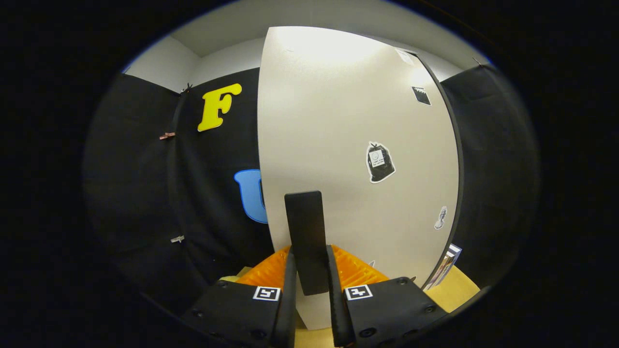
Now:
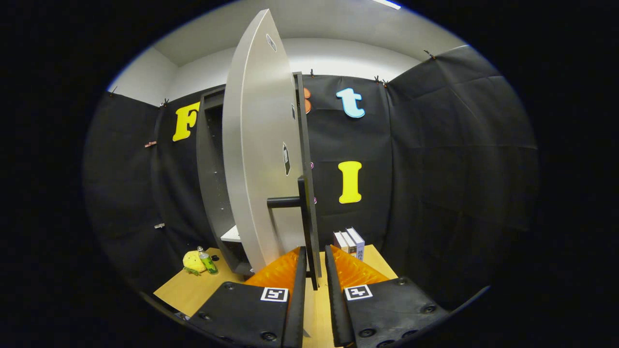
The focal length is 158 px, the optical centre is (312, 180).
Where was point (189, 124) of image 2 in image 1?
[222, 110]
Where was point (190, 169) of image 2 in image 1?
[224, 166]
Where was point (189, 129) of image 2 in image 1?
[222, 116]
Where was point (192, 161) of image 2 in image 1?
[227, 155]
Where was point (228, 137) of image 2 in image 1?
moved
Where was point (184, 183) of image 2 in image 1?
[214, 183]
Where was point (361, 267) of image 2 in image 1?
on the gripper
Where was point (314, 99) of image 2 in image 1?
hidden
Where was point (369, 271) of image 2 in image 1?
on the gripper
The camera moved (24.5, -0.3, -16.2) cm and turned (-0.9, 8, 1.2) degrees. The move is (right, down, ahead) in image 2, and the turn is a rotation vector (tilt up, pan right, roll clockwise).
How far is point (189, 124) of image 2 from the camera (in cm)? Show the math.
In image 1: (222, 110)
Lens distortion: too large to triangulate
Estimated depth ≈ 75.4 cm
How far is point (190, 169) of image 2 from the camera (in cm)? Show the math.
In image 1: (224, 166)
Lens distortion: too large to triangulate
Estimated depth ≈ 76.7 cm
